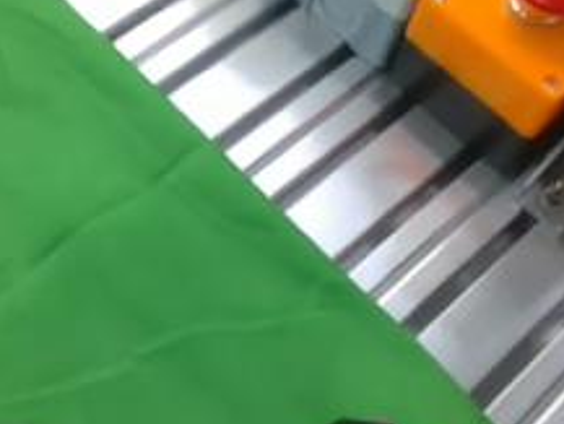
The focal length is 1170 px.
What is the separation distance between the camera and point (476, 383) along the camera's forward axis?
0.51 m

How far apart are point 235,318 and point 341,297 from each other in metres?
0.05

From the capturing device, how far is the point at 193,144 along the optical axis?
533 millimetres

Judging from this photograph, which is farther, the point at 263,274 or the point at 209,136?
the point at 209,136

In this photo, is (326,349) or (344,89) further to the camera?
(344,89)

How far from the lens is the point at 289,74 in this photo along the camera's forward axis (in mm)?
573

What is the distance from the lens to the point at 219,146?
0.54 meters

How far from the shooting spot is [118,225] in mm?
510

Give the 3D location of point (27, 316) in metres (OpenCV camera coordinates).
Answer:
(-0.105, 0.043, 0.482)

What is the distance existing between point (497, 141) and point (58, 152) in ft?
0.67

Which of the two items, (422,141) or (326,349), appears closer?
(326,349)

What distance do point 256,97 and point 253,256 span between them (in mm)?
88

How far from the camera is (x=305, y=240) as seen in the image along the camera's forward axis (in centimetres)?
52.0

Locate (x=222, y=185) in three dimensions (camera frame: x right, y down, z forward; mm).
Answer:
(-27, -12, 526)

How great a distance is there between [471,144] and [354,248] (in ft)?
0.28

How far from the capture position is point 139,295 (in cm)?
49.6

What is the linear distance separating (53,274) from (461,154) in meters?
0.20

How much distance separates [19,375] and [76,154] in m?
0.10

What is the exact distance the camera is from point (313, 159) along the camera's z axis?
55.1 cm

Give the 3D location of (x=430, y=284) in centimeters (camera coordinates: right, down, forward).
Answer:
(6.5, 3.2, 53.1)

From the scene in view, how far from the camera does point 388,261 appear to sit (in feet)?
1.75
